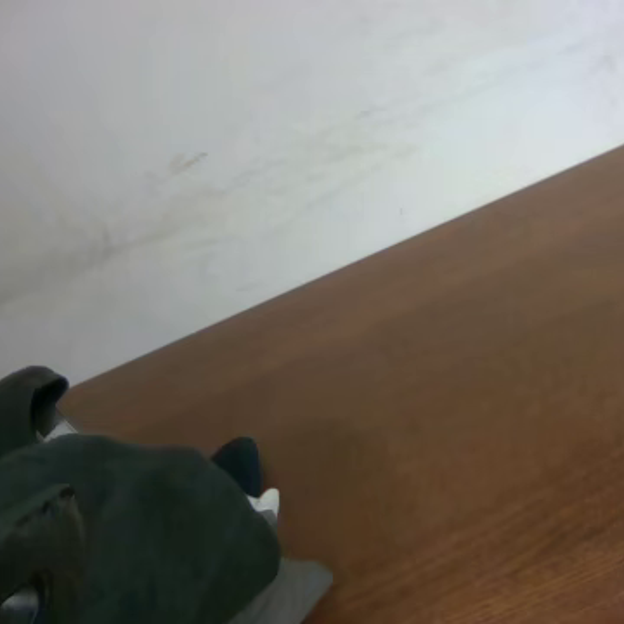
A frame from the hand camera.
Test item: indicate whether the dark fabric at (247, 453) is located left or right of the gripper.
Left.
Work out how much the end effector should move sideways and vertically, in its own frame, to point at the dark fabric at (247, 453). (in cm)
8 centimeters left, then 18 centimeters down.
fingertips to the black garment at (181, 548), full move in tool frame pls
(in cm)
7 centimeters left, then 10 centimeters down, then 8 centimeters forward.
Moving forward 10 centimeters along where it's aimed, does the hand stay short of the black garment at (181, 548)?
No.
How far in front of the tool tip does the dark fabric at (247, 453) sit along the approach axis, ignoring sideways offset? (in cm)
Approximately 23 centimeters.
